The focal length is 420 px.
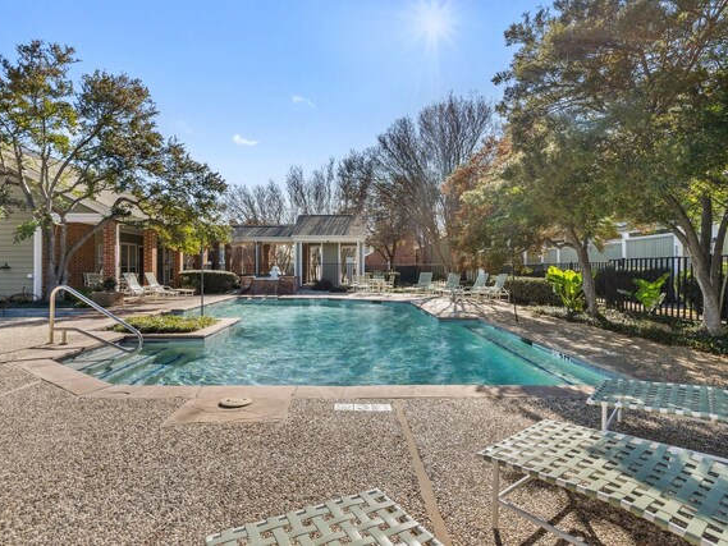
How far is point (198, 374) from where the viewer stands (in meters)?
6.86

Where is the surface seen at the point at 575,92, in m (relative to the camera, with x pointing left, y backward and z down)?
(-4.12, -8.40, -3.53)

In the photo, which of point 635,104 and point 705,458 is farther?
point 635,104

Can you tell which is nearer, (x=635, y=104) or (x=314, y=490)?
(x=314, y=490)

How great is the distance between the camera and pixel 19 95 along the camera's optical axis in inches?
447

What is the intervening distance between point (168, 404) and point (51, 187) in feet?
40.3

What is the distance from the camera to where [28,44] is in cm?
1136

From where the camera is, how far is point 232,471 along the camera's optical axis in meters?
2.81

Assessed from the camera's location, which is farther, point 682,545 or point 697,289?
point 697,289

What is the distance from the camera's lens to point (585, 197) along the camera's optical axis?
26.9ft

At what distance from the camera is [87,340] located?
733 centimetres

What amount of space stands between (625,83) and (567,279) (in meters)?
5.83

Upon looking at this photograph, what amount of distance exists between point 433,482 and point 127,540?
175cm

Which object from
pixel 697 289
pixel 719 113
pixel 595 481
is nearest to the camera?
pixel 595 481

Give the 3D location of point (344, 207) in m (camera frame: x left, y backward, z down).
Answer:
(1.65, -35.28, -5.48)

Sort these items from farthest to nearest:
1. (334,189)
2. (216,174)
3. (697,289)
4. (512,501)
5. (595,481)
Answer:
(334,189)
(216,174)
(697,289)
(512,501)
(595,481)

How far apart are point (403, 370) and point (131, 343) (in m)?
5.32

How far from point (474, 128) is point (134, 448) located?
86.2ft

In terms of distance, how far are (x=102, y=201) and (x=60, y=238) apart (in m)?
2.94

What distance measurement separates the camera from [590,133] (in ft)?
24.7

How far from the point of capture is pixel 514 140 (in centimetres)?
939

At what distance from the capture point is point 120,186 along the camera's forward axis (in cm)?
1356

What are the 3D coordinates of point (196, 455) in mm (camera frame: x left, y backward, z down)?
(1224, -3024, 1334)
